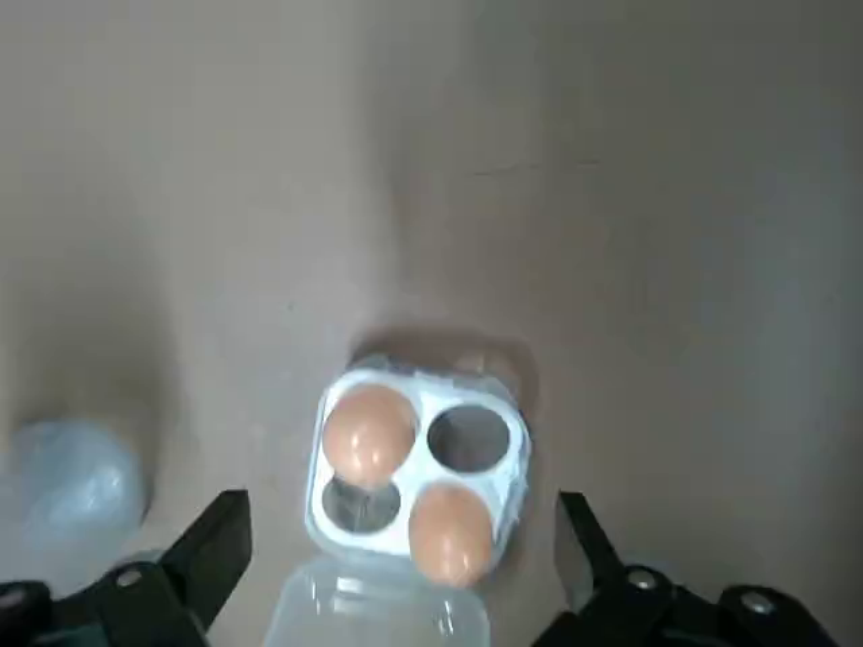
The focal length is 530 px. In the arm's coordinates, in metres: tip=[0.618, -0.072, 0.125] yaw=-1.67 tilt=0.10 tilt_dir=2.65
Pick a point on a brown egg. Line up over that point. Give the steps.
Brown egg: pixel (451, 519)
Where the gripper would land: (428, 387)
Error right in the picture: about 0.011 m
Error up in the picture: about -0.064 m
Picture right, in the arm's axes = (cos(yaw), sin(yaw)) = (cos(-1.67), sin(-1.67)) = (-0.099, -0.995)
Picture up, in the arm's axes = (-sin(yaw), cos(yaw)) = (0.995, -0.099)
Move = error right * picture right + error up * picture up = 0.011 * (-0.099, -0.995) + (-0.064) * (0.995, -0.099) = (-0.065, -0.005) m
Target = tip + move = (0.618, -0.072) + (-0.065, -0.005) = (0.553, -0.077) m
Distance to move = sqrt((-0.065)^2 + (-0.005)^2) = 0.065 m
Lined up to begin with (within 0.02 m)? 0.065 >= 0.02, so no
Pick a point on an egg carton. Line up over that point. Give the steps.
Egg carton: pixel (355, 525)
Where the gripper would land: (428, 387)
Error right in the picture: about -0.040 m
Error up in the picture: about -0.079 m
Picture right, in the arm's axes = (cos(yaw), sin(yaw)) = (cos(-1.67), sin(-1.67)) = (-0.099, -0.995)
Picture up, in the arm's axes = (-sin(yaw), cos(yaw)) = (0.995, -0.099)
Move = error right * picture right + error up * picture up = -0.040 * (-0.099, -0.995) + (-0.079) * (0.995, -0.099) = (-0.075, 0.048) m
Target = tip + move = (0.618, -0.072) + (-0.075, 0.048) = (0.543, -0.024) m
Distance to move = sqrt((-0.075)^2 + 0.048^2) = 0.089 m
Lined up to begin with (within 0.02 m)? 0.089 >= 0.02, so no
